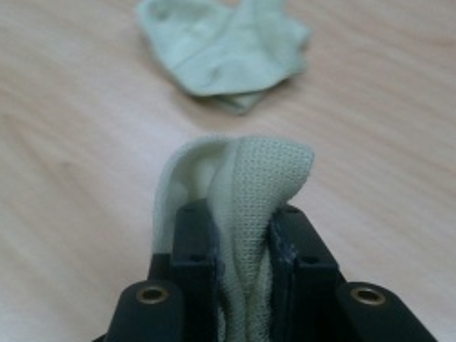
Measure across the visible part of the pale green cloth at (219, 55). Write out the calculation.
Real span ≈ 8.3 cm
Endpoints: (155, 55), (300, 55)
Span in pixels = 300 − 155 = 145 px
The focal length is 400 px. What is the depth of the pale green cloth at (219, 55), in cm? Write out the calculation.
Distance from the camera = focal length × real span ÷ span in pixels = 400 × 8.3 ÷ 145 = 22.9 cm
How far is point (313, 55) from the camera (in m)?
0.244
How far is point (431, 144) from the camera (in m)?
0.212
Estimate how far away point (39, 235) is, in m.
0.182
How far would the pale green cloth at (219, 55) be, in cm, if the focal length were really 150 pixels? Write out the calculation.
Distance from the camera = focal length × real span ÷ span in pixels = 150 × 8.3 ÷ 145 = 8.6 cm
